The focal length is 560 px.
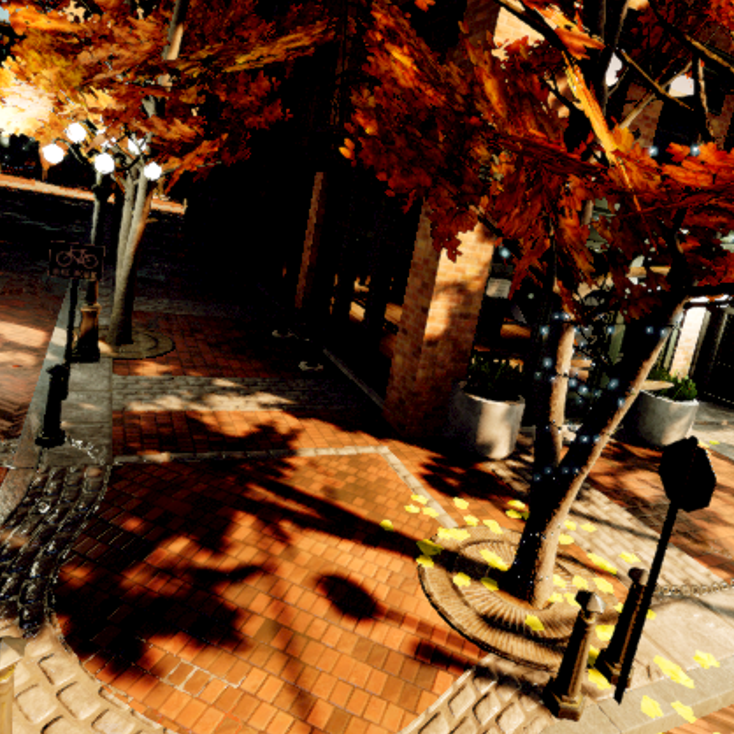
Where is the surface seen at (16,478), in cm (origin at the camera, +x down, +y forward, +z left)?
(100, 565, 329)

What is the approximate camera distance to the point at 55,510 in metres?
5.35

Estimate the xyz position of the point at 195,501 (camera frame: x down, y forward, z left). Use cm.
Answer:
(128, 584, 166)

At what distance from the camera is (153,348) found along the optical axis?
384 inches

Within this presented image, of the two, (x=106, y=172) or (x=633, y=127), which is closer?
(x=106, y=172)

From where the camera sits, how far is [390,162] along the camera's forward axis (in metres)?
4.07

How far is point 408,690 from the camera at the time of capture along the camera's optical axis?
4260 millimetres

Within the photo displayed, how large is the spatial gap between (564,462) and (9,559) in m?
4.53

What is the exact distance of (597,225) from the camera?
352cm

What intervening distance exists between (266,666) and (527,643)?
2.03 m

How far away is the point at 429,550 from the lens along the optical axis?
18.6 feet

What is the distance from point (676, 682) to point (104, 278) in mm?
13779

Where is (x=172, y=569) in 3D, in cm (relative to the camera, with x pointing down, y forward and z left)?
(163, 500, 159)

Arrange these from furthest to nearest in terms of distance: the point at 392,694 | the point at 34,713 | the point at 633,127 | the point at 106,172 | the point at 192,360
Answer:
the point at 192,360 → the point at 633,127 → the point at 106,172 → the point at 392,694 → the point at 34,713

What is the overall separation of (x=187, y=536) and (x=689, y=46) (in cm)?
583

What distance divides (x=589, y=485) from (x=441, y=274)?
344 cm

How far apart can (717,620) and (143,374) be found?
7702mm

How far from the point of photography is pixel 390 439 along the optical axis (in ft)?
26.2

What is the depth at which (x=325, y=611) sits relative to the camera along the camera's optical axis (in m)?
4.78

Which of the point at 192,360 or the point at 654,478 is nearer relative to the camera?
the point at 654,478

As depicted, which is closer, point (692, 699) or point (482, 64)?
point (482, 64)

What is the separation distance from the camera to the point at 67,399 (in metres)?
7.43

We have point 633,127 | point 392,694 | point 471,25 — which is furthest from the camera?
point 633,127
